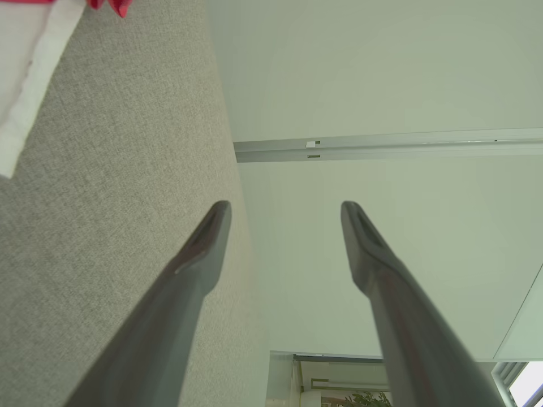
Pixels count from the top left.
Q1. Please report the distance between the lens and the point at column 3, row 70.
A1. I'd say 4.0in.

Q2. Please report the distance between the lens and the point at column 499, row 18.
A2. I'd say 18.6in.

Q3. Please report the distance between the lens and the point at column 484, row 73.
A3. I'd say 20.7in.

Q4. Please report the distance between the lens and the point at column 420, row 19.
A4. I'd say 19.6in.

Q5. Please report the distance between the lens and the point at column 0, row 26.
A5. I'd say 4.0in.

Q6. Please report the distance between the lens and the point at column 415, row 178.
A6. I'd say 25.5in.

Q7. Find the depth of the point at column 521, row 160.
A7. 23.6in.

